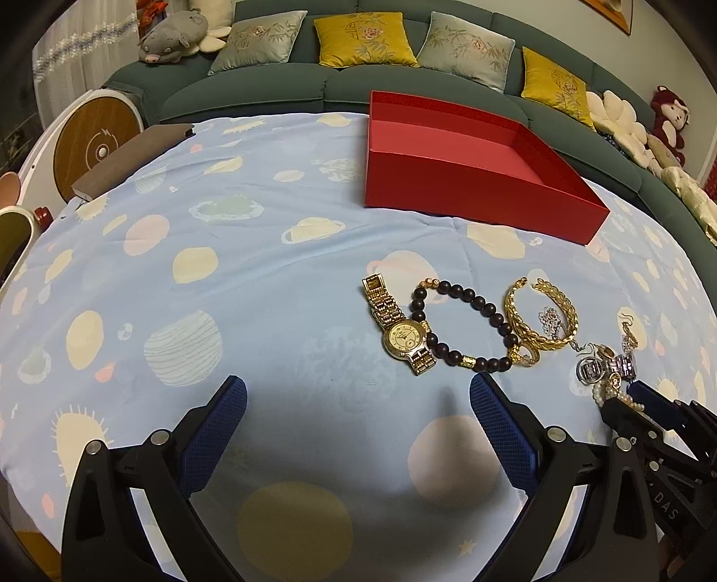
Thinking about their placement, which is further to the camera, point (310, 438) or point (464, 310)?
point (464, 310)

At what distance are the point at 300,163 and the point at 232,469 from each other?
0.268 metres

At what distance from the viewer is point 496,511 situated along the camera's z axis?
0.302ft

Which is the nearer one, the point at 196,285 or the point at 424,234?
the point at 196,285

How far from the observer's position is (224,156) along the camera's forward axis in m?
0.264

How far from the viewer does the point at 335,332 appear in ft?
0.480

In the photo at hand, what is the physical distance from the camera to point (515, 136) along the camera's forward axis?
0.330 meters

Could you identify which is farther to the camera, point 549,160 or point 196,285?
point 549,160

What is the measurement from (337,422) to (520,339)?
119 mm

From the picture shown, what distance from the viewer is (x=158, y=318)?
0.141 meters

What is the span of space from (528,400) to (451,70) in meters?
1.318

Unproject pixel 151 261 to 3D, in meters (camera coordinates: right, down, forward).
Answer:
(-0.159, -0.031, 0.167)

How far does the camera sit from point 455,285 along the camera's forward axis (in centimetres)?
16.5

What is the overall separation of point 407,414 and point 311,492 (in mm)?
58

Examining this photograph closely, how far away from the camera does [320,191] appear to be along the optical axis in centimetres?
22.3

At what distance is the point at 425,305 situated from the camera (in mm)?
161

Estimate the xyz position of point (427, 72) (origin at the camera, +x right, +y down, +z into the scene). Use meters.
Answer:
(0.265, -0.897, 0.789)

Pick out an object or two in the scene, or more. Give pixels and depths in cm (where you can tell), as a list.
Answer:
- dark bead bracelet [448, 287]
- open red box [471, 197]: 19.5 cm
- green sofa [251, 85]: 69.3 cm
- gold watch [406, 336]: 14.1 cm
- gold leaf bangle [513, 309]
- brown box [130, 157]
